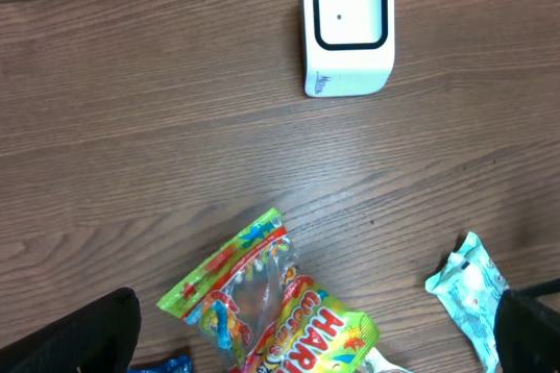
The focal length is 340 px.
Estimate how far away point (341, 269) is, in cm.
36.0
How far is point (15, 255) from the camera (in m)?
0.325
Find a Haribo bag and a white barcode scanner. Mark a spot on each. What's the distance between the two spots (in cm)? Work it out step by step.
Haribo bag: at (283, 329), depth ≈ 29.5 cm
White barcode scanner: at (347, 25), depth ≈ 32.3 cm
Offset across the image ≈ 28.6 cm
Depth offset = 32.3 − 29.5 = 2.8 cm
Distance = √(offset across the image² + depth offset²) = √(28.6² + 2.8²) = 28.7 cm
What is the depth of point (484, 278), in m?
0.344
